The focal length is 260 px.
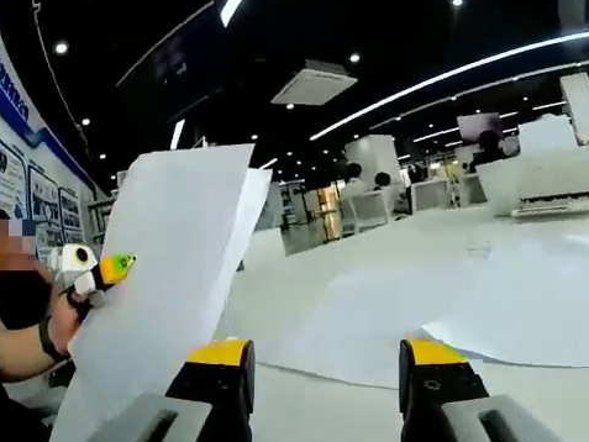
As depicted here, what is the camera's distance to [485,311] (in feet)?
0.548

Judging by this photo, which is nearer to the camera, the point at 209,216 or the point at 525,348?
the point at 525,348

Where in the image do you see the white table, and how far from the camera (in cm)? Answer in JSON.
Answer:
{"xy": [337, 431], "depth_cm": 10.1}

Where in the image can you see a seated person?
(10, 264)

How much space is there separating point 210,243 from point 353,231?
10.000 feet

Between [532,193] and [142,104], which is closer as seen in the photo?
[532,193]

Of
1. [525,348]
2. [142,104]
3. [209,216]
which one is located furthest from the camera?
[142,104]

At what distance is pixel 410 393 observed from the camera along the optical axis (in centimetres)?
6.1

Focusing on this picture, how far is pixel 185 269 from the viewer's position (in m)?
0.217

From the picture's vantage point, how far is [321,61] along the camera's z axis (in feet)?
9.872

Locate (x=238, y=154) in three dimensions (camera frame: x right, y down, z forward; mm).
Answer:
(-56, -66, 252)

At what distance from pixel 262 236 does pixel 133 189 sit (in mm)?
1783

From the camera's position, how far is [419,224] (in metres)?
0.746

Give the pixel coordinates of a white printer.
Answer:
[559, 178]

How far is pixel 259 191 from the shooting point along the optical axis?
0.245 meters

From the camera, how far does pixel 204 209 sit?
23.9cm

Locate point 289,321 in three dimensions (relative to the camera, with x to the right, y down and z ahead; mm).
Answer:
(-7, 108, 267)

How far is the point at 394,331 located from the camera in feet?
0.633

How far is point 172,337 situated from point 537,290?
0.331m

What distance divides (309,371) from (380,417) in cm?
7.3
